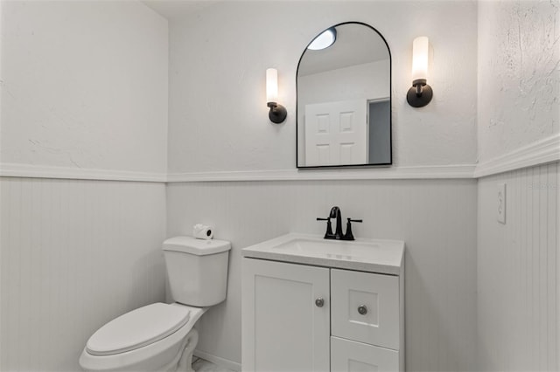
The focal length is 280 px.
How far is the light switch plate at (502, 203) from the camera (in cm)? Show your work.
Opposite edges: (502, 183), (502, 224)
Real span ≈ 12.3 cm
Span in pixels = 224 - 183 = 41 px
Distance = focal length * real span / span in pixels = 280 * 12.3 / 41 = 84.0 cm
